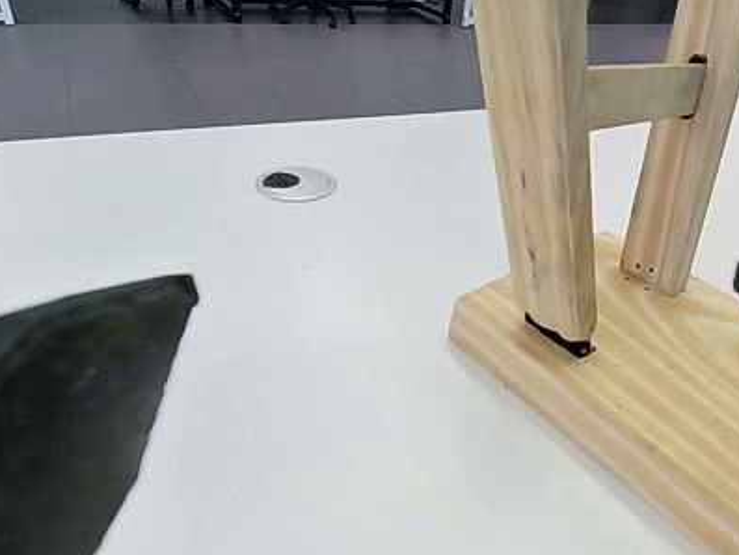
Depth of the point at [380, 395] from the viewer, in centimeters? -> Roughly 26.5 cm from the viewpoint.
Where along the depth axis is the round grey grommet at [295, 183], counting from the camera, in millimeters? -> 436 mm, roughly.
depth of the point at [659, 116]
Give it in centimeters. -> About 22.9 cm from the camera.
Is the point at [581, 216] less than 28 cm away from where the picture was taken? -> yep
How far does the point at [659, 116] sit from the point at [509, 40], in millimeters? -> Estimated: 93 mm.
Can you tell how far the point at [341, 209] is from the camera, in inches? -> The depth is 16.1 in.
